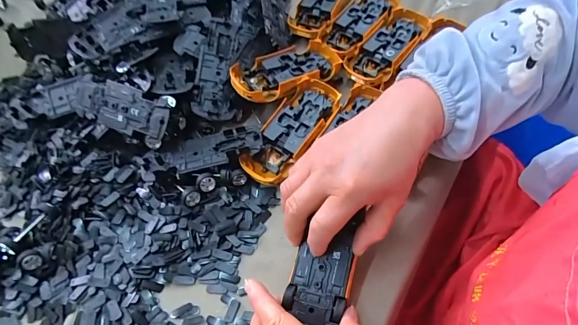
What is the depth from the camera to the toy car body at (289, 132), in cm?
39.0
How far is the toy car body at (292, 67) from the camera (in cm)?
41.3
